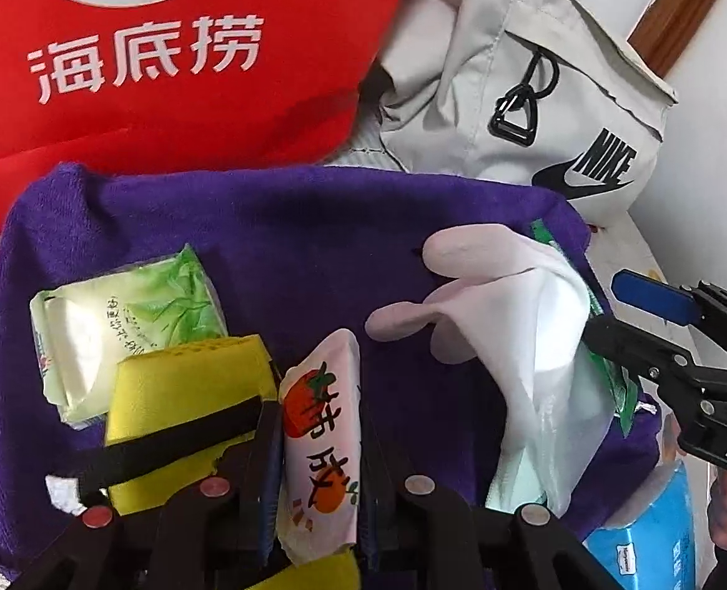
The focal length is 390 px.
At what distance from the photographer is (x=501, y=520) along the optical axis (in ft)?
0.231

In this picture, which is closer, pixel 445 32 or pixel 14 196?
pixel 14 196

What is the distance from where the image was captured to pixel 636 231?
0.402 metres

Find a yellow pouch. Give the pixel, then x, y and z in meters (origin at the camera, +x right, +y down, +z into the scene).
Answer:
(187, 401), at (-0.050, 0.031, 0.100)

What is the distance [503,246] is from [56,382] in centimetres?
17.3

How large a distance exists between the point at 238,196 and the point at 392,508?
0.474ft

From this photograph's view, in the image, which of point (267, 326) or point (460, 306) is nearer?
point (460, 306)

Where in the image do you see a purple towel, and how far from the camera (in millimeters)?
(293,232), 192 millimeters

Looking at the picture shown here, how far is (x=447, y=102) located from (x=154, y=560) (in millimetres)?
246

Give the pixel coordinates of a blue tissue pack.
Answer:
(656, 544)

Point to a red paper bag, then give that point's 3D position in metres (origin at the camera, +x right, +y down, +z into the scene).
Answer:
(143, 39), at (-0.079, -0.101, 0.104)

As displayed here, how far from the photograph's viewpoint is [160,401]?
0.094 meters

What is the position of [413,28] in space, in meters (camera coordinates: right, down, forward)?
(0.035, -0.158, 0.188)

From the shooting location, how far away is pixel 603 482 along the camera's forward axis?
173 mm

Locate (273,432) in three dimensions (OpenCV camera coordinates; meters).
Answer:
(-0.024, 0.037, 0.096)

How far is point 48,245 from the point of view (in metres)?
0.120

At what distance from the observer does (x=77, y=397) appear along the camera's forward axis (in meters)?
0.102

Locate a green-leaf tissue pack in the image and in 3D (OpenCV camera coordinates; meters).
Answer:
(125, 319), at (-0.086, 0.008, 0.120)

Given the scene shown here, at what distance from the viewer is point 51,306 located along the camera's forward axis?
0.108m

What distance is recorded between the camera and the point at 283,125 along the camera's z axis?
180 millimetres

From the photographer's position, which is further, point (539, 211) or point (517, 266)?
point (539, 211)

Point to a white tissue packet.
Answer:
(321,444)

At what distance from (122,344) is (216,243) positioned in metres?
0.073
